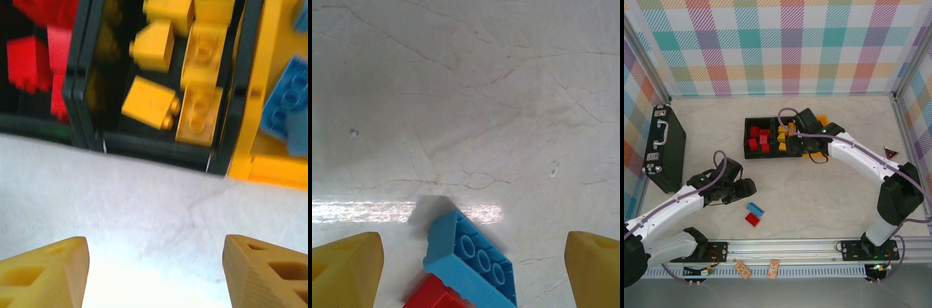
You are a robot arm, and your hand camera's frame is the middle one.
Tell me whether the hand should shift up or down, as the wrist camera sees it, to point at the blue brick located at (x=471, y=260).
down

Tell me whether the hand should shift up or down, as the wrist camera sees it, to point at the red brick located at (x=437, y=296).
down

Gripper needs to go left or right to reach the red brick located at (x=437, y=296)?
left

